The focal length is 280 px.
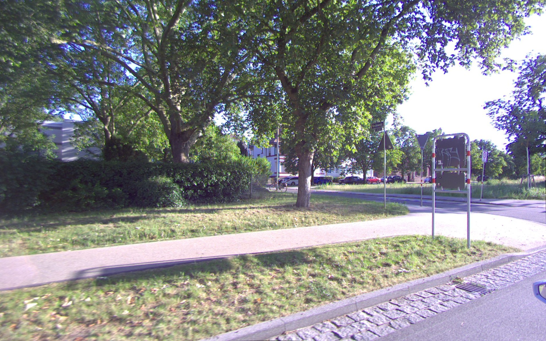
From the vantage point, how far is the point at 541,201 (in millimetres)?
15616

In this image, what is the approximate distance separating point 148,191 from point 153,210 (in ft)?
4.24

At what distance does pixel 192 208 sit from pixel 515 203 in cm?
1710

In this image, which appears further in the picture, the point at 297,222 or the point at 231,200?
the point at 231,200

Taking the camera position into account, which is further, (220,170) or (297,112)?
(220,170)

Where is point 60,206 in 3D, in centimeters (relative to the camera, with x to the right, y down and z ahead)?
(-584, 90, 762)

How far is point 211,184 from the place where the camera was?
37.4ft

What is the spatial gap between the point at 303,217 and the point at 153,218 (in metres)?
4.00

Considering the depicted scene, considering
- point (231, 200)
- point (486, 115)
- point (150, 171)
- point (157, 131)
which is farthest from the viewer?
point (157, 131)

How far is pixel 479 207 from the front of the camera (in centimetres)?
1319

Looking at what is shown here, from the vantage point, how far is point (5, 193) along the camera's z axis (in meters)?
6.96

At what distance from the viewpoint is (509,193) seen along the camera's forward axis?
1830cm

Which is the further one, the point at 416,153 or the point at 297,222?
the point at 416,153

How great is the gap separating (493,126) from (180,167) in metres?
31.6

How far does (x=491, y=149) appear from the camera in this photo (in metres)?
65.7

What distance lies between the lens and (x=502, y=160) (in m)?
71.3

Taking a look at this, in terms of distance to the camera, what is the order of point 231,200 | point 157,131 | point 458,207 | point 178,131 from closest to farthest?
1. point 231,200
2. point 458,207
3. point 178,131
4. point 157,131

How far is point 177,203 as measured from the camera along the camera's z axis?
956cm

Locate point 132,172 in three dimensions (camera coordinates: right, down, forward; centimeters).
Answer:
(-485, 0, 950)

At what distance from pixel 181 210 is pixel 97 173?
11.5 feet

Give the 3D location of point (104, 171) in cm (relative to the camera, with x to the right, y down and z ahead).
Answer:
(-561, -3, 919)

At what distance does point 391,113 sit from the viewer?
40.6 ft

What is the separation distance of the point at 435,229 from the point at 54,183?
11.1m
